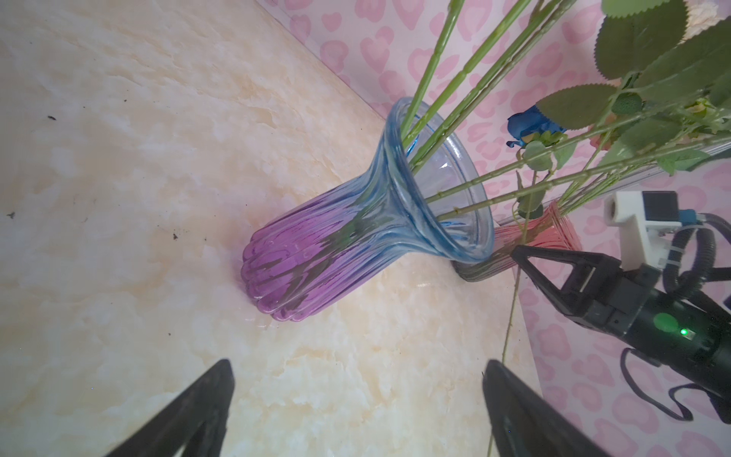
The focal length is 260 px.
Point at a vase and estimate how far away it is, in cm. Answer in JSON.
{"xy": [321, 250], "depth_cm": 19.1}
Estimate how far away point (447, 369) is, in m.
0.441
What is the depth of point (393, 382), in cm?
35.3
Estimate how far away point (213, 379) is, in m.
0.083
